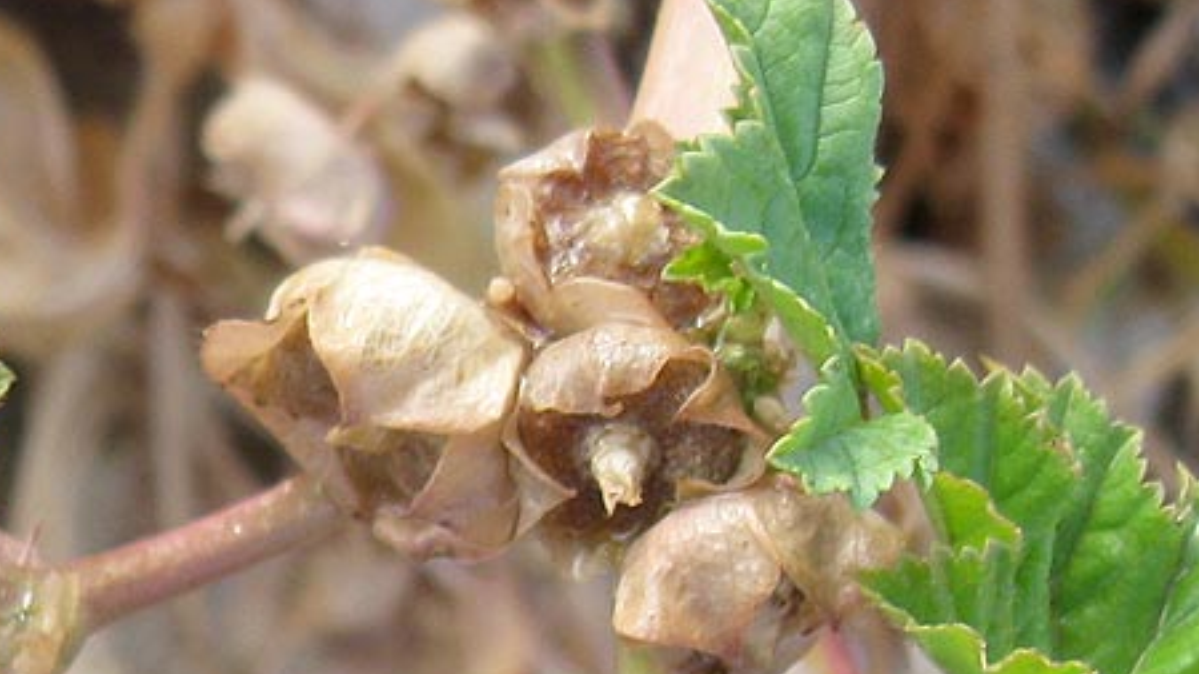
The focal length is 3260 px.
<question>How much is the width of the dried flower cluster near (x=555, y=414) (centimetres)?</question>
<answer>1.9 centimetres</answer>
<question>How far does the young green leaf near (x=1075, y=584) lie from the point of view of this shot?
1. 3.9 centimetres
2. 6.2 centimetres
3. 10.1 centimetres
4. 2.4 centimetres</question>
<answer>3</answer>
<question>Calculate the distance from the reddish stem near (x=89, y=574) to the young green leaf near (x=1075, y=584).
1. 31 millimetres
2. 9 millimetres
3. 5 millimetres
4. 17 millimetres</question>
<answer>1</answer>
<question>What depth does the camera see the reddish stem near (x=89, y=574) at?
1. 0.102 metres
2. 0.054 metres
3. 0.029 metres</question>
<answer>1</answer>
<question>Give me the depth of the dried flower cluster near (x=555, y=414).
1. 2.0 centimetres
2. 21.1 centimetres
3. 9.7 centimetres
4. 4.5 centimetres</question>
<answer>3</answer>
